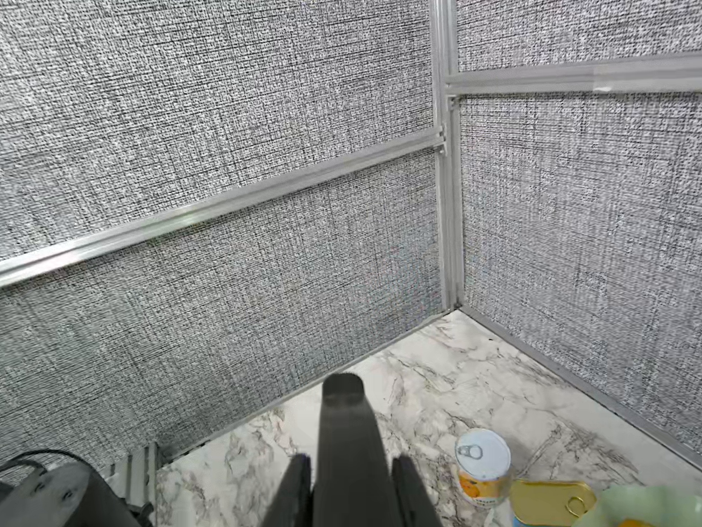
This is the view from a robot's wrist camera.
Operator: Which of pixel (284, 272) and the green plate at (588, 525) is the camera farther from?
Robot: pixel (284, 272)
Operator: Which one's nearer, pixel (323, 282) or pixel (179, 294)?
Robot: pixel (179, 294)
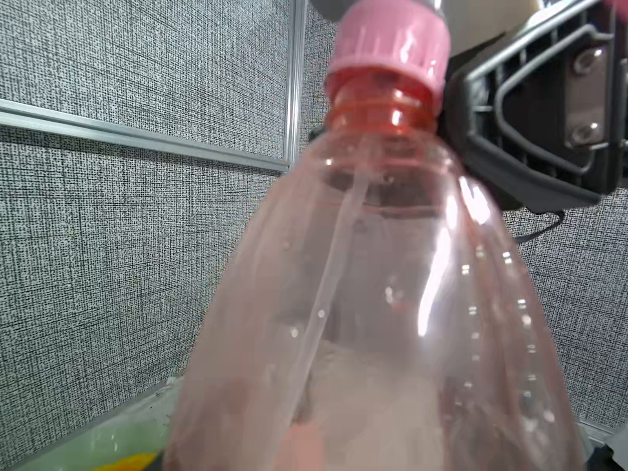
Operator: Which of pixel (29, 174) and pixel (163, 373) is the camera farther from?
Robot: pixel (163, 373)
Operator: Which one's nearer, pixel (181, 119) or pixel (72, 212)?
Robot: pixel (72, 212)
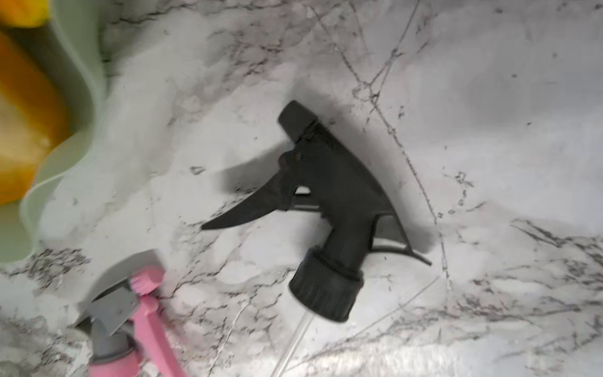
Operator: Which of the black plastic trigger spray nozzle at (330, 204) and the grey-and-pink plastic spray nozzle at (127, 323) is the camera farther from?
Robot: grey-and-pink plastic spray nozzle
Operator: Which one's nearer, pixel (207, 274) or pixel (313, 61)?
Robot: pixel (313, 61)
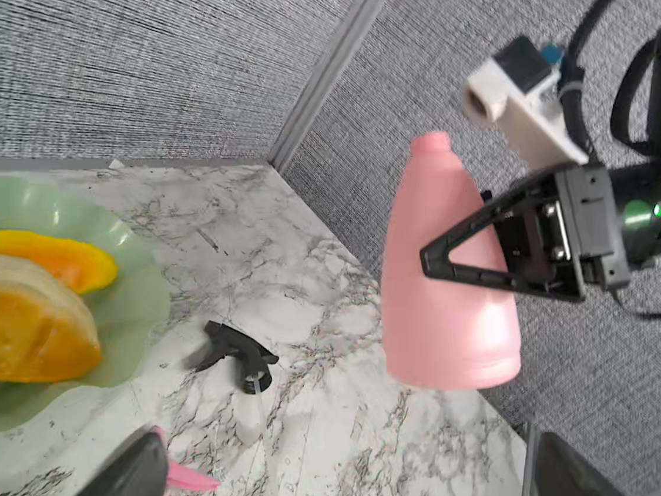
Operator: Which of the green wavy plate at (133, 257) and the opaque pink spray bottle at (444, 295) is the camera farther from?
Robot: green wavy plate
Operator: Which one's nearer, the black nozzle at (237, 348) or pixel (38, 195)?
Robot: pixel (38, 195)
